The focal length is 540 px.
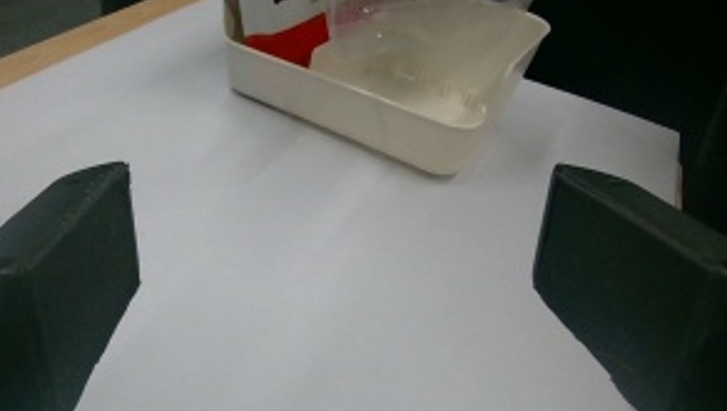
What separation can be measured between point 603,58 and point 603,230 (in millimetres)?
575

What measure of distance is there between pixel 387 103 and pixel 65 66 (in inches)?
11.21

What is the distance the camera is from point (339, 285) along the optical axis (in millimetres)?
320

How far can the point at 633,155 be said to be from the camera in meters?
0.500

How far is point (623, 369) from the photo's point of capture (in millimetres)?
89

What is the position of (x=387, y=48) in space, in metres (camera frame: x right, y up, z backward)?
(0.020, 0.145, -0.510)

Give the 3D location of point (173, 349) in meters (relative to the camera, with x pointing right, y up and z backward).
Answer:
(-0.097, -0.074, -0.264)

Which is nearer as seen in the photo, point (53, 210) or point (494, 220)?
point (53, 210)

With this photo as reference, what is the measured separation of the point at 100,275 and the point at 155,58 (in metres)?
0.454

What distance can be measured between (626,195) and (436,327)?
0.228m

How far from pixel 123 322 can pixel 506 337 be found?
0.212 m

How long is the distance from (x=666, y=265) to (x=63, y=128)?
0.407 m

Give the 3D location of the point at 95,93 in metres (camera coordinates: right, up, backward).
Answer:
(-0.220, 0.093, -0.425)

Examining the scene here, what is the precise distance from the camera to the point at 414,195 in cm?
40.0

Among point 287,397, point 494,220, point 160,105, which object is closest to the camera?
point 287,397

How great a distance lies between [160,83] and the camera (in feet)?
1.490

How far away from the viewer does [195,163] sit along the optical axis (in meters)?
0.381

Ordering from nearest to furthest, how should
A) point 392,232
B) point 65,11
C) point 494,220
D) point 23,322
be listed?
point 23,322
point 392,232
point 494,220
point 65,11

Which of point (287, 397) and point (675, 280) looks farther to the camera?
point (287, 397)

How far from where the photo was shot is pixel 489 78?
0.484 meters

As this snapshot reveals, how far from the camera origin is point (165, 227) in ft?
1.075

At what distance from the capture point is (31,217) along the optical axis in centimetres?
7.5

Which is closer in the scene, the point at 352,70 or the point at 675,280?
the point at 675,280
